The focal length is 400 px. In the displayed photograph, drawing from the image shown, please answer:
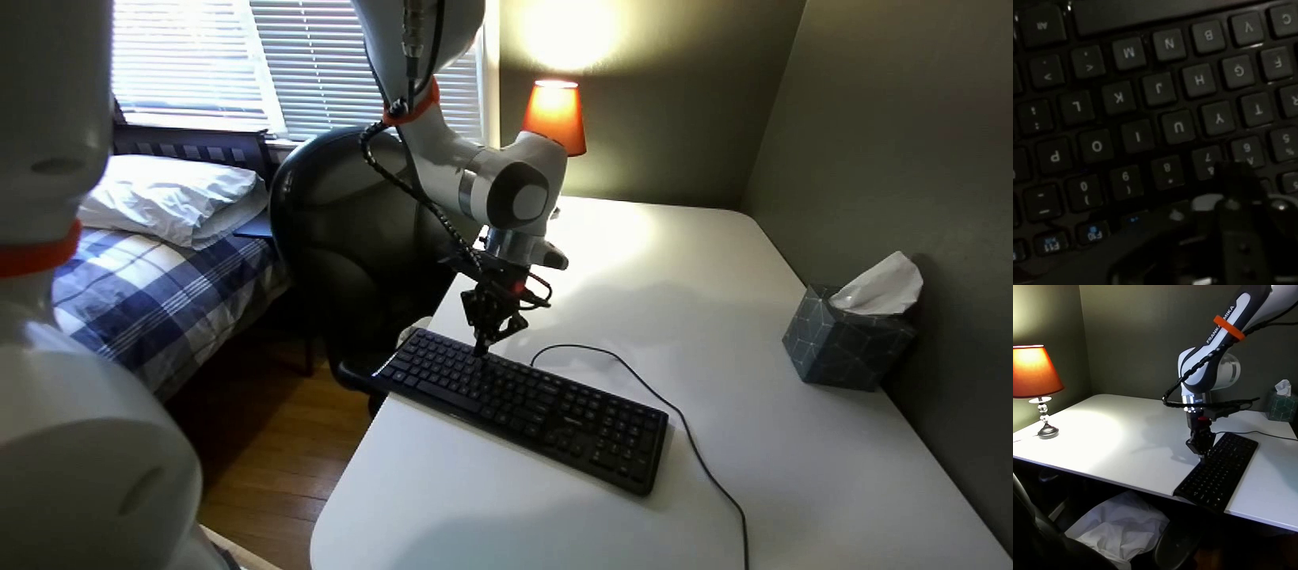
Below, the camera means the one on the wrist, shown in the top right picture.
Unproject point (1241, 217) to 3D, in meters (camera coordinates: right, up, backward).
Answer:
(0.026, -0.023, -0.121)

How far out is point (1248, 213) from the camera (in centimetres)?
12.6

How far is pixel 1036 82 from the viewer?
0.588ft

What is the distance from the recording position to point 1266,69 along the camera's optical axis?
0.614ft

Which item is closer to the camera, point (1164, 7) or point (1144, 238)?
point (1144, 238)

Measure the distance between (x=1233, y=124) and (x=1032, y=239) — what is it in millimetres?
104

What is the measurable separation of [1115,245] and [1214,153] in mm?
89

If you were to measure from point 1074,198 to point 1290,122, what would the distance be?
10.6cm

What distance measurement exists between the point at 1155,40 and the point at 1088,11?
0.108ft

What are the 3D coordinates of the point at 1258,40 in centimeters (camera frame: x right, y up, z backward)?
(4.8, 4.8, -18.8)

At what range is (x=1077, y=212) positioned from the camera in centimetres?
17.9

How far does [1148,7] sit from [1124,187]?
0.272 feet

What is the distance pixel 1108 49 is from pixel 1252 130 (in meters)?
0.08

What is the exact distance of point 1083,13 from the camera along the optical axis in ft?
0.60

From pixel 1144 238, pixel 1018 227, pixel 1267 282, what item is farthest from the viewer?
pixel 1018 227

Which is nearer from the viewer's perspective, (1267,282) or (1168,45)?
(1267,282)

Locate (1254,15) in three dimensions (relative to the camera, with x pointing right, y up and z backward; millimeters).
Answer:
(46, 59, -188)

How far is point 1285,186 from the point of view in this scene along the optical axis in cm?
18.5

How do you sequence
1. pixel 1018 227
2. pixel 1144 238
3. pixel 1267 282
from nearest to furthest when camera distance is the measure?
pixel 1267 282
pixel 1144 238
pixel 1018 227

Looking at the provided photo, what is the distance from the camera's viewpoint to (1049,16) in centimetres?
18.2

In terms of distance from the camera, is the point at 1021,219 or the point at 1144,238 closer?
the point at 1144,238

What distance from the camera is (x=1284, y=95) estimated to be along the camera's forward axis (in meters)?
0.19

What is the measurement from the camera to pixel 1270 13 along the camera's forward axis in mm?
189
